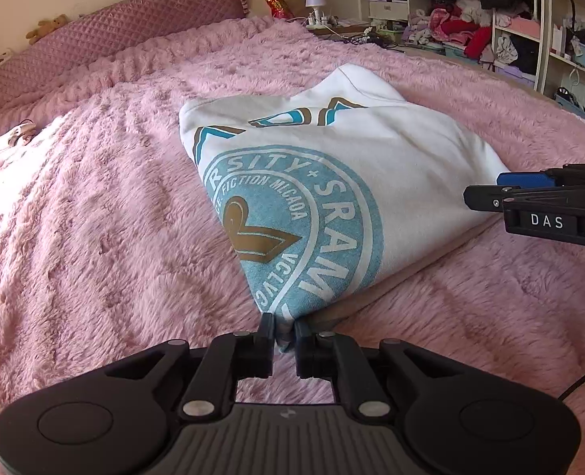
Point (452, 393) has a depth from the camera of 6.0 centimetres.
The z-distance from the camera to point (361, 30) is 131.7 centimetres.
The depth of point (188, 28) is 151.1 centimetres.
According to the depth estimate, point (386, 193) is 20.0 centimetres from the camera.
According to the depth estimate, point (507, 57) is 125.0 centimetres from the camera.
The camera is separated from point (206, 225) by 25.0 centimetres.
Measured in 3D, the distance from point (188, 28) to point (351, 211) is 201.5 centimetres.
